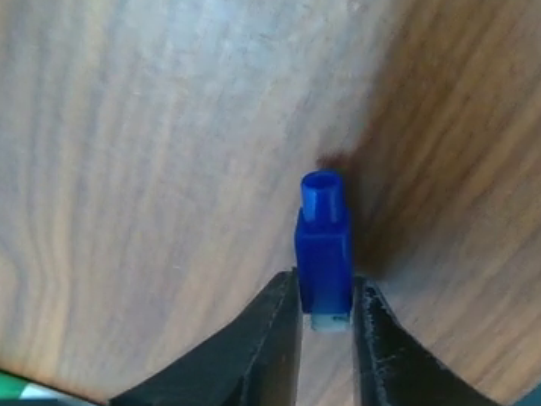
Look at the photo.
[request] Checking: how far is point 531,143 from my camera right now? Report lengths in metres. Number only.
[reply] 0.113
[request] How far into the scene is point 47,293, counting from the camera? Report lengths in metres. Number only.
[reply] 0.197
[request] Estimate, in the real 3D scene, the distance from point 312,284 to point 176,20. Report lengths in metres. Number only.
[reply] 0.064
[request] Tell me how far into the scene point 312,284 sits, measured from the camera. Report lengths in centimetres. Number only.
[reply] 13.6
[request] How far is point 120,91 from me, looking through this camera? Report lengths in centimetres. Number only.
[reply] 13.6
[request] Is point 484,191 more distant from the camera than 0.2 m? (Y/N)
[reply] N
